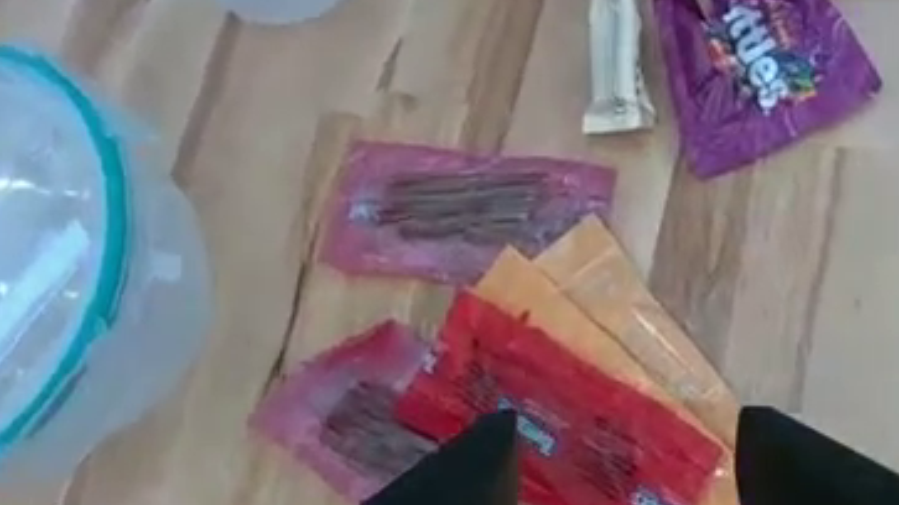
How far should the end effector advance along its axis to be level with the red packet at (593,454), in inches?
6.0 inches
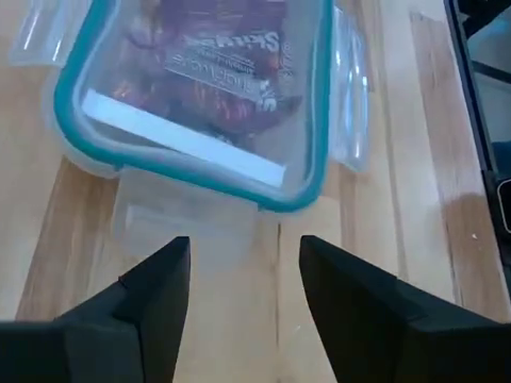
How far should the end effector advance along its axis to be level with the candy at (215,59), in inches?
6.2 inches
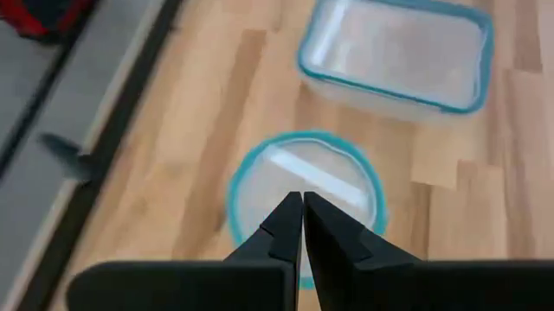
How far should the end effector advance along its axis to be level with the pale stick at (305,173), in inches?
3.7 inches
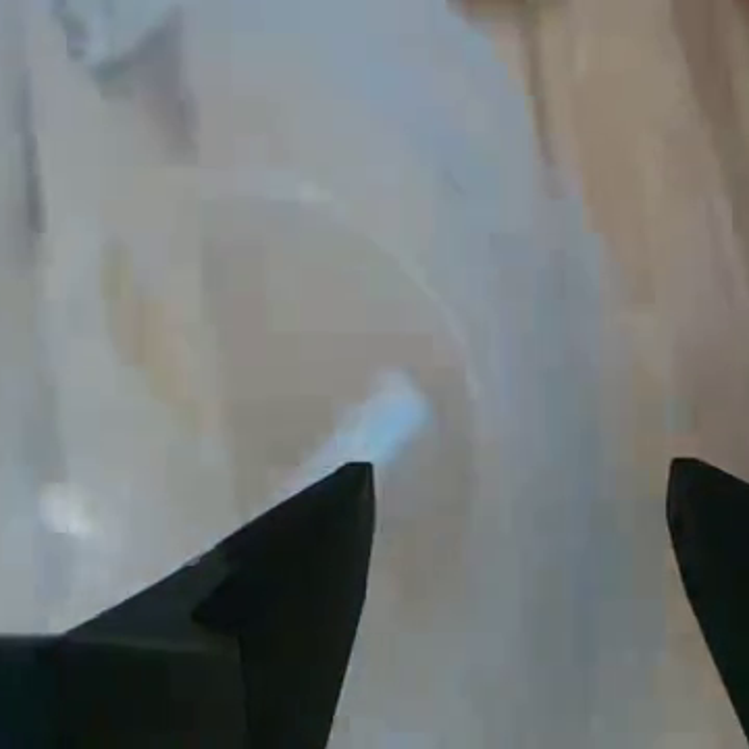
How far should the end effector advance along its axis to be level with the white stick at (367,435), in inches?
1.0 inches
